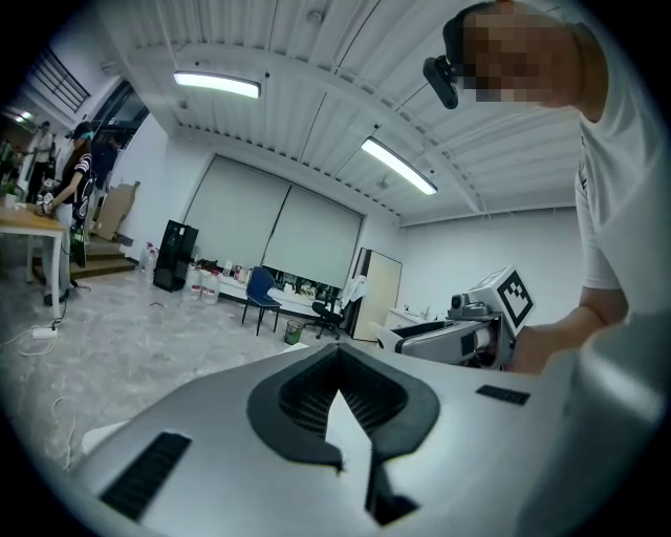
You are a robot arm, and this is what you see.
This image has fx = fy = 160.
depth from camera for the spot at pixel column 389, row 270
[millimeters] The depth is 3515 mm.
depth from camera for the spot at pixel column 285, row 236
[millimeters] The depth is 3217 mm.
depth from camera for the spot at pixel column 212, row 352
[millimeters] The depth is 1211 mm.
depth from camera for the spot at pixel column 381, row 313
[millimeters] The depth is 3283 mm.
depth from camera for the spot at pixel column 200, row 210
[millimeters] The depth is 2506 mm.
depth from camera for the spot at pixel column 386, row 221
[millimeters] The depth is 3797 mm.
